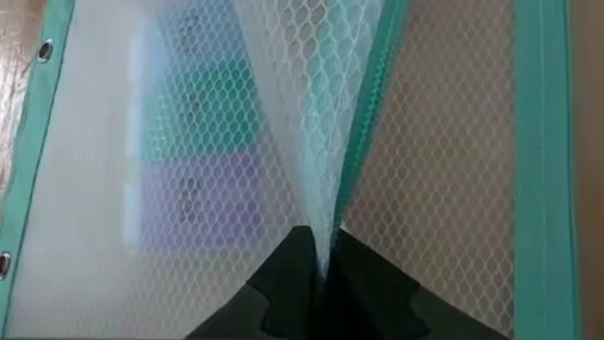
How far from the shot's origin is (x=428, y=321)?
0.06 meters

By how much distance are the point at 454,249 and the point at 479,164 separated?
2.9 centimetres

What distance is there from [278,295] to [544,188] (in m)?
0.11

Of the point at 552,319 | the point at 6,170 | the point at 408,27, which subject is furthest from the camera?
the point at 6,170

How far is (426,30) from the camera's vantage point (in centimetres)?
16.8

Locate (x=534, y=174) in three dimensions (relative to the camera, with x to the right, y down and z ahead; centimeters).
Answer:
(7.2, 0.1, 14.4)

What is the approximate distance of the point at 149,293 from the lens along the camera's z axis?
0.618 feet

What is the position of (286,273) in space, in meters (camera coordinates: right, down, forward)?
(-0.003, 0.018, 0.078)

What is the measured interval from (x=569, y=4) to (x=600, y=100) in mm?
34

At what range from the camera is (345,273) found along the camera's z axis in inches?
3.16

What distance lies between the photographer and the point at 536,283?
0.14 meters

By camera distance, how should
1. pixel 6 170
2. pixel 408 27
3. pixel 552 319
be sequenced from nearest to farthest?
pixel 552 319
pixel 408 27
pixel 6 170

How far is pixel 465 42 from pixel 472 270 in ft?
0.26

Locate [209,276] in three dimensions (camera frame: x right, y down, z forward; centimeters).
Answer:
(-3.7, 4.2, 17.9)

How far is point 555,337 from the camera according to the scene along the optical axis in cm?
13.1

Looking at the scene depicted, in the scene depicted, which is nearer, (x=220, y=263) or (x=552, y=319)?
(x=552, y=319)

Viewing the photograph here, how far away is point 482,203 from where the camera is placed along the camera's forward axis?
148 millimetres

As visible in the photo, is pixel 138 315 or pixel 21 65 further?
pixel 21 65

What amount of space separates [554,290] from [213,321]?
11.4 cm

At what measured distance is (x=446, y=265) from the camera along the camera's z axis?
0.15m

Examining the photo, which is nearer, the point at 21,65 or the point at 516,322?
the point at 516,322

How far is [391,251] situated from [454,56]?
72 millimetres

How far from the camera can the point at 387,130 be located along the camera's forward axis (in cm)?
16.5
